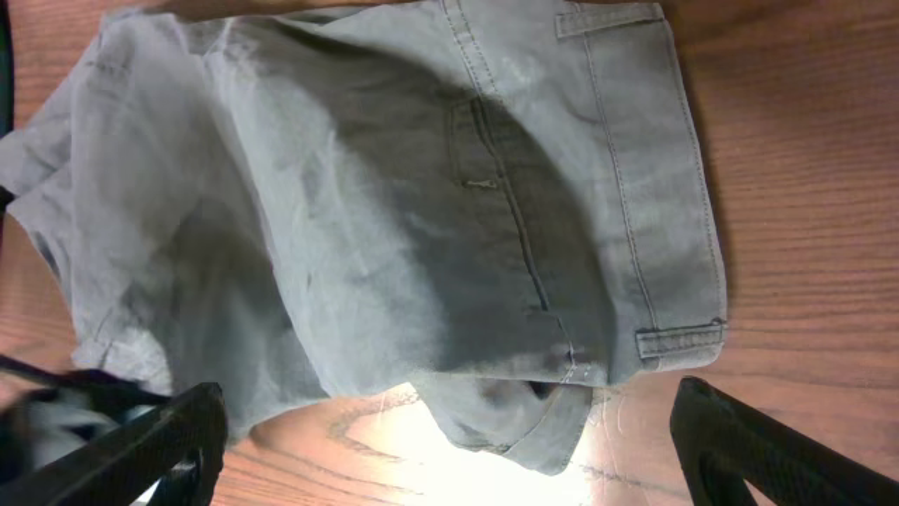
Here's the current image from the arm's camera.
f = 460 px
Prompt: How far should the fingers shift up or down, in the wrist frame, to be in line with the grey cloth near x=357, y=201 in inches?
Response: Up: 0.4 in

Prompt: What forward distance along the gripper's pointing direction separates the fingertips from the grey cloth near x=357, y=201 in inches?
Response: Around 4.3 in

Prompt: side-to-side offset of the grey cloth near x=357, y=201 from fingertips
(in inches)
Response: Left: 1.5 in

